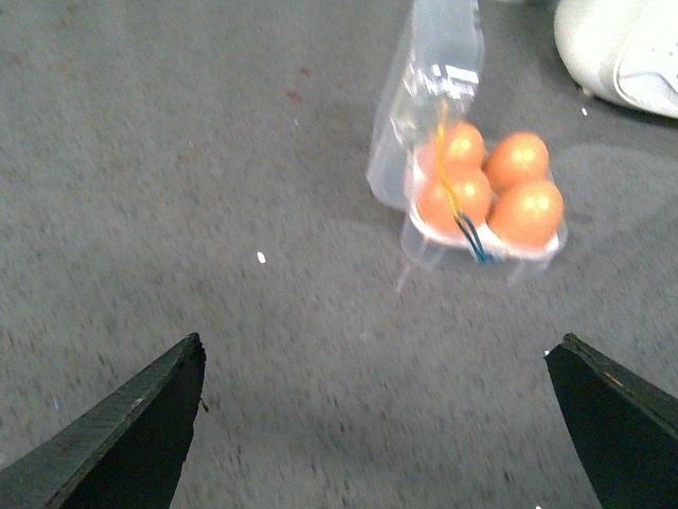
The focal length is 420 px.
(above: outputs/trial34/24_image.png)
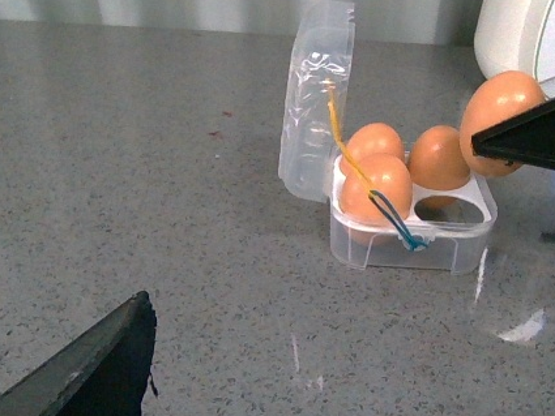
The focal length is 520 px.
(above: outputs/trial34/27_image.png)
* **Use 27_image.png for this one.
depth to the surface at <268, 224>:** 14.0in
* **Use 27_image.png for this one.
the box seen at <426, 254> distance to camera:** 12.0in
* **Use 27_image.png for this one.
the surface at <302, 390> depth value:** 9.6in
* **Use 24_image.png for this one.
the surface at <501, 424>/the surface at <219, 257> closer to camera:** The surface at <501, 424>
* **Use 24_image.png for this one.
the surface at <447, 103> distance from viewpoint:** 7.6in
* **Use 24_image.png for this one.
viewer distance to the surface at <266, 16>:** 18.7in
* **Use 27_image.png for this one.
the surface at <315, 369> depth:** 10.0in
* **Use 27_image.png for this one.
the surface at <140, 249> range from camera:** 13.1in
